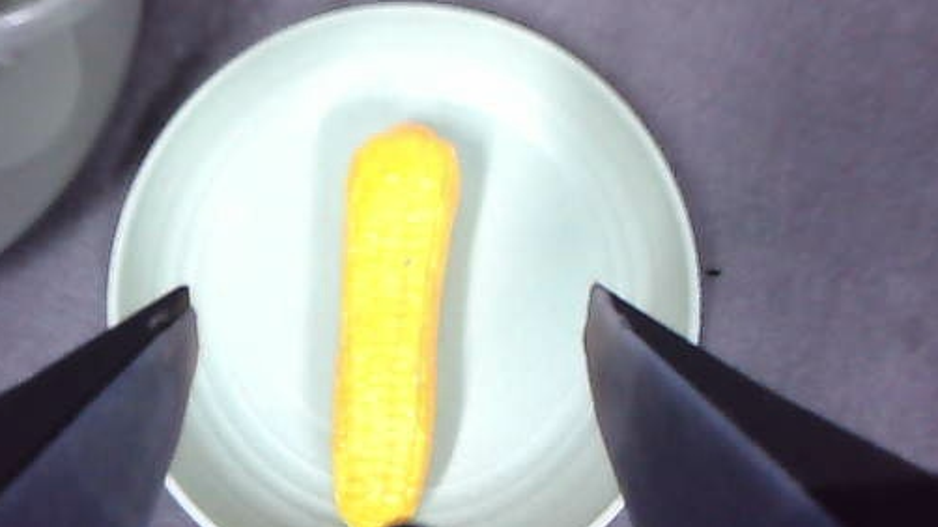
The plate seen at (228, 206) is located 0.193 m from the end effector's fingertips.
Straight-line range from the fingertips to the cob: 0.140 m.
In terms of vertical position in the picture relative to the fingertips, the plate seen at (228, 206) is further up.
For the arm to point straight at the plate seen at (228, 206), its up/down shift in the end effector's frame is 0.064 m down.
